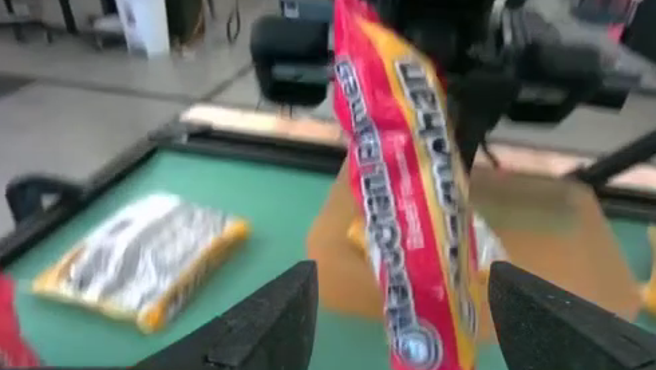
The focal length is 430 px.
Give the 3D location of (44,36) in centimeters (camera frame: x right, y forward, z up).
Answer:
(-252.7, 415.2, 132.2)

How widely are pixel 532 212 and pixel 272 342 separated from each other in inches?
17.15

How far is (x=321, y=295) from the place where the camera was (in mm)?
350

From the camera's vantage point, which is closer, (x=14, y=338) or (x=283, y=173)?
(x=14, y=338)

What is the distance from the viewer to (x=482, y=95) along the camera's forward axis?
0.212 meters

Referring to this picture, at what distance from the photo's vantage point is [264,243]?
1.404 feet

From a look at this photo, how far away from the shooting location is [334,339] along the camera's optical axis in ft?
1.080

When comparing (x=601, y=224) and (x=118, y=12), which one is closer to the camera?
(x=601, y=224)

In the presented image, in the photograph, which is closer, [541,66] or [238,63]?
[541,66]

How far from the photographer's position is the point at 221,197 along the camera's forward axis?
1.622 feet

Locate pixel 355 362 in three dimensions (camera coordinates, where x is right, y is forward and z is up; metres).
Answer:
(0.020, 0.312, -0.130)

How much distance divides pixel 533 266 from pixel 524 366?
1.161 ft

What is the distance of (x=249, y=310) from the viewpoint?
0.253 feet

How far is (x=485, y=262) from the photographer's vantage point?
1.158 ft

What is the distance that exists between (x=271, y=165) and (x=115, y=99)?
2.887 metres

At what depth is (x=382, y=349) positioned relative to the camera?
12.73 inches

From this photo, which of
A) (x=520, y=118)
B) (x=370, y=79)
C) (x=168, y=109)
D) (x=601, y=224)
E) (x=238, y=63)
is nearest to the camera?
(x=370, y=79)

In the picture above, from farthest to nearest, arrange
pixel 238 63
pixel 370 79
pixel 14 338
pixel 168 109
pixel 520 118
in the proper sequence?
pixel 238 63 > pixel 168 109 > pixel 520 118 > pixel 14 338 > pixel 370 79

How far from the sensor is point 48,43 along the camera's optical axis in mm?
4019

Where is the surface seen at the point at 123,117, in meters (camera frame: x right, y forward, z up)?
(-1.261, 2.824, 0.417)

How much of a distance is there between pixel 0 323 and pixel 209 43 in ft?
14.299

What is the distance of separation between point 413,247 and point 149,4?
4149mm

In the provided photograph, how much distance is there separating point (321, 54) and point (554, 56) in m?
0.120
